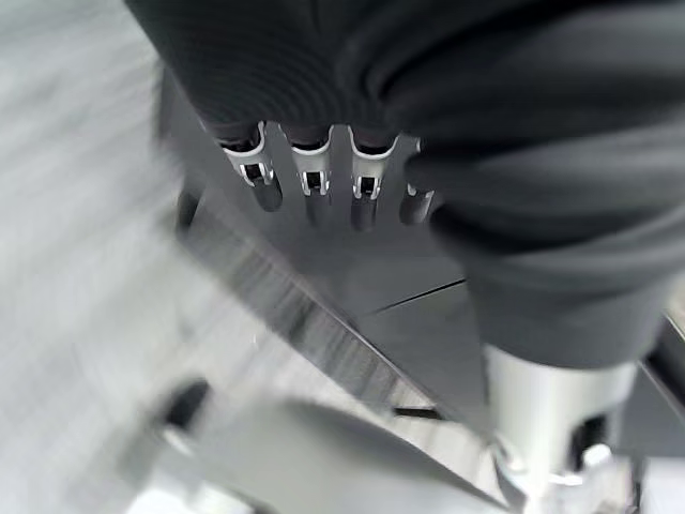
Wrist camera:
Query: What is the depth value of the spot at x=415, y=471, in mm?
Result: 178
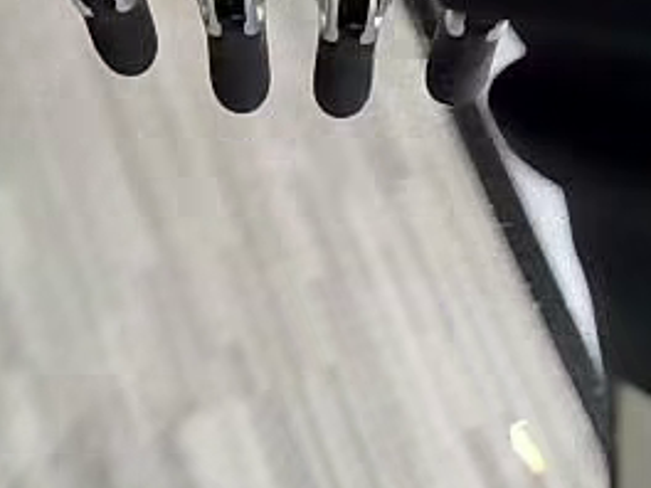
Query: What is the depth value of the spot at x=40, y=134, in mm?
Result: 725
